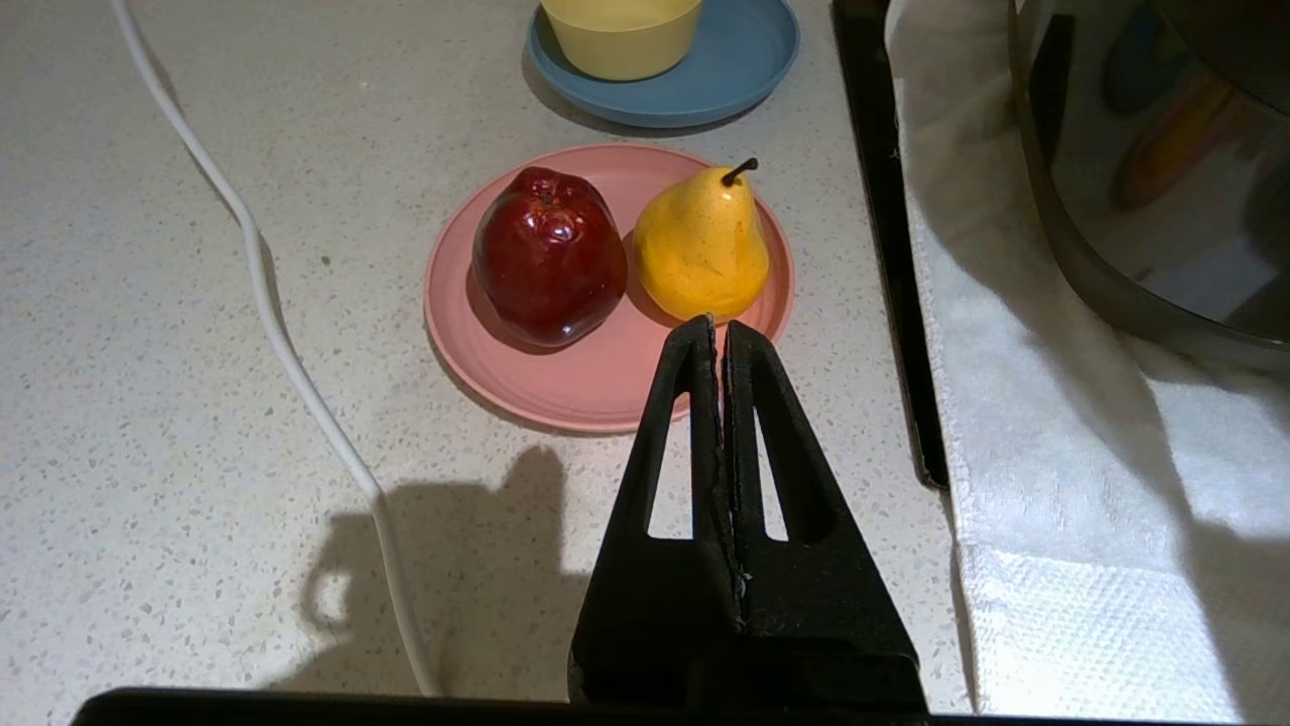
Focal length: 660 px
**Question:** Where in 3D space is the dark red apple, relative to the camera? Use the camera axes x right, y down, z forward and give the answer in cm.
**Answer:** -4.1, -4.6, 27.9

